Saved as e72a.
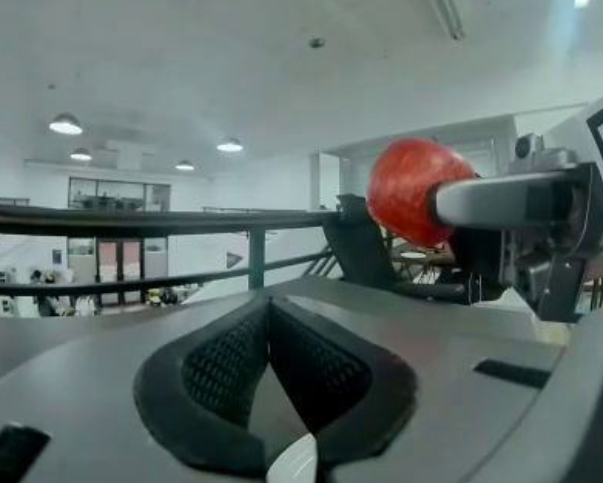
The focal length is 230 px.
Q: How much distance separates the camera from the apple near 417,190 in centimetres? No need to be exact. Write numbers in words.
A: Thirteen centimetres
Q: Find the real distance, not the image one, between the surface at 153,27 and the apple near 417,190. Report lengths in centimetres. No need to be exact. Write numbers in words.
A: Three hundred eighty-six centimetres
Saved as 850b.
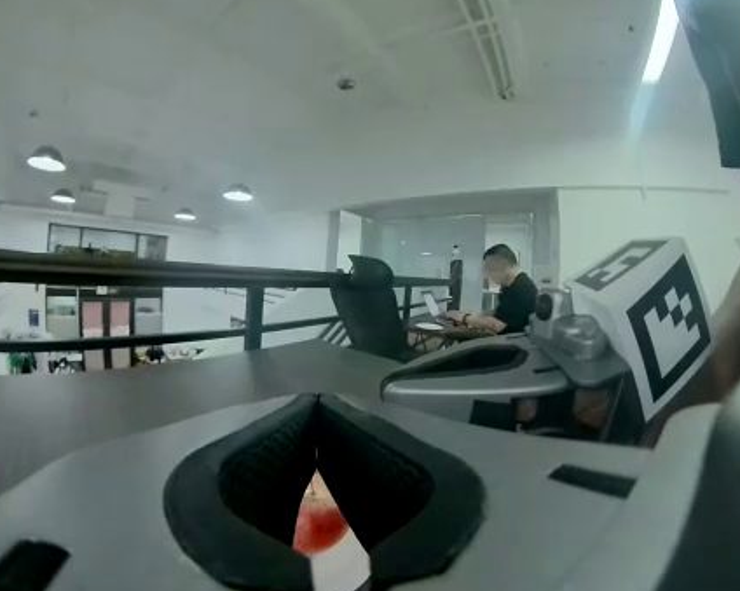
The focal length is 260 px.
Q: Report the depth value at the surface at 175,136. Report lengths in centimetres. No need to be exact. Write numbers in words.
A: Three hundred thirty-two centimetres
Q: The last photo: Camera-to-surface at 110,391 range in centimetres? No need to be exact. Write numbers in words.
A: Thirty-six centimetres
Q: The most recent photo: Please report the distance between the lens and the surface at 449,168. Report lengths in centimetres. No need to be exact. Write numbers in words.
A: Three hundred forty-one centimetres
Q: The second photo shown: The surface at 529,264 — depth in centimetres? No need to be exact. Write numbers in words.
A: Four hundred sixty-seven centimetres
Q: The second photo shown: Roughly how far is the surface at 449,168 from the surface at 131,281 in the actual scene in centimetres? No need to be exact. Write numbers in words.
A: Three hundred eighty centimetres
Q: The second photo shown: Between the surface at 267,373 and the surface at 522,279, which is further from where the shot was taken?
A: The surface at 522,279
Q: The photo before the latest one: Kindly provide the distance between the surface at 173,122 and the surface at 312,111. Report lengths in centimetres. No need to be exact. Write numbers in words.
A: Three hundred forty-five centimetres
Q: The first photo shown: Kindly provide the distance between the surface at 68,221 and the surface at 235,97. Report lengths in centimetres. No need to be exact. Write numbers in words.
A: Four hundred ninety-one centimetres
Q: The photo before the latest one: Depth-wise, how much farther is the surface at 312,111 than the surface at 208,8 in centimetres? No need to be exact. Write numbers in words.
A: Two hundred twenty-three centimetres
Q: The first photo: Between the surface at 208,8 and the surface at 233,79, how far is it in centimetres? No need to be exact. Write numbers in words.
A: One hundred seventy-five centimetres
